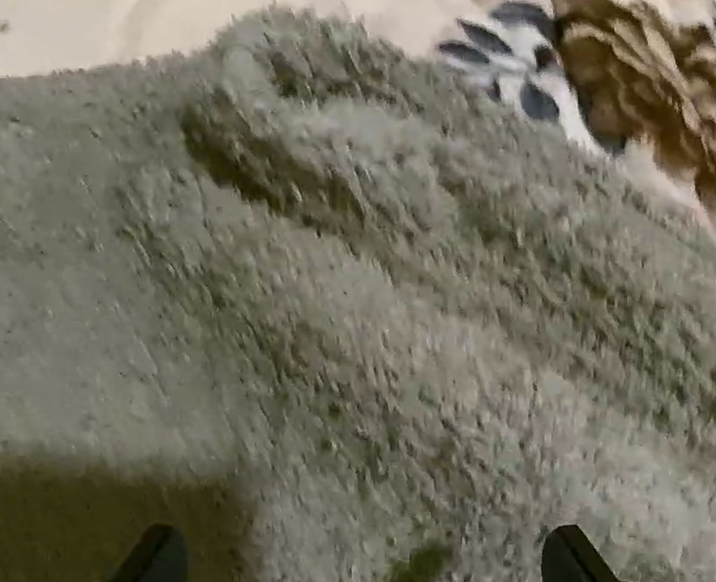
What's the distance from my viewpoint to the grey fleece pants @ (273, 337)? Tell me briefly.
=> Approximately 15.0 cm.
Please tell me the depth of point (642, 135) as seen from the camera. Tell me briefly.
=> Estimated at 20.4 cm.
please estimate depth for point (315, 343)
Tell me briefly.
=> Roughly 15.1 cm.
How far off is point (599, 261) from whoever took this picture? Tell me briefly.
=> About 16.5 cm from the camera.
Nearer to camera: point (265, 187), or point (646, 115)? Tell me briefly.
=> It's point (265, 187).
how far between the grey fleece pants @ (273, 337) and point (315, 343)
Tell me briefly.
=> They're about 1.2 cm apart.
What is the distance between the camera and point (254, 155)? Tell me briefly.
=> Looks like 15.1 cm.
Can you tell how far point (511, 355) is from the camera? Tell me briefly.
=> Depth: 15.4 cm.
